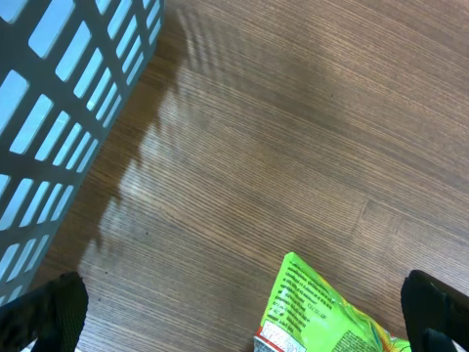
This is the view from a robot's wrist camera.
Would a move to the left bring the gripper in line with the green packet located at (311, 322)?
No

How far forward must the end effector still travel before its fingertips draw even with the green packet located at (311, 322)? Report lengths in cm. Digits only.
10.4

